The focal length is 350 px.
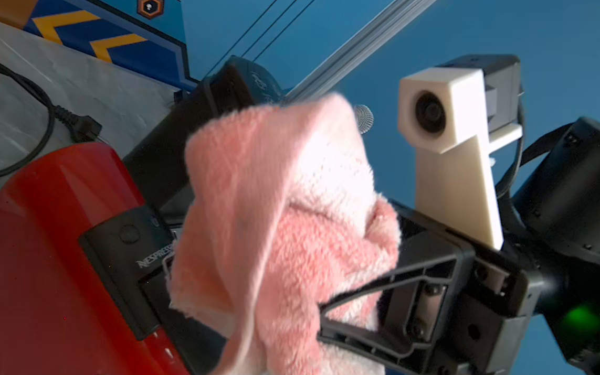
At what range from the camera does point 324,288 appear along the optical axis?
4.67 inches

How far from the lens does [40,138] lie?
424 mm

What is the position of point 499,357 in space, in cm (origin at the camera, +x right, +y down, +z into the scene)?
(9.0, 7.3, 16.4)

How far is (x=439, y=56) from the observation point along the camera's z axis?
0.796 m

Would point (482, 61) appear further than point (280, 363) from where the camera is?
Yes

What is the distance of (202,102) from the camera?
423mm

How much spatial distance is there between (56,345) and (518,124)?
307mm

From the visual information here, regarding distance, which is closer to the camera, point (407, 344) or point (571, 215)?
point (407, 344)

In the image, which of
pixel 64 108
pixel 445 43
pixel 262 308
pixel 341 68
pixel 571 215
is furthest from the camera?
pixel 341 68

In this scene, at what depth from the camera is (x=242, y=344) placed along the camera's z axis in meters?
0.114

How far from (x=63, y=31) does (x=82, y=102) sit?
12.3cm

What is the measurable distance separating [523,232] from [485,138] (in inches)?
3.02

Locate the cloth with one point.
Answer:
(280, 215)

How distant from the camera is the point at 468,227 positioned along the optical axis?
0.186 meters

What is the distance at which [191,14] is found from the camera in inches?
24.22

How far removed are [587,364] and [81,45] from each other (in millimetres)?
708

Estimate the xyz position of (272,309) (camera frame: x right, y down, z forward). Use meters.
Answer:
(-0.009, 0.037, 0.113)

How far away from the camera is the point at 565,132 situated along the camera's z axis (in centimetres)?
20.5
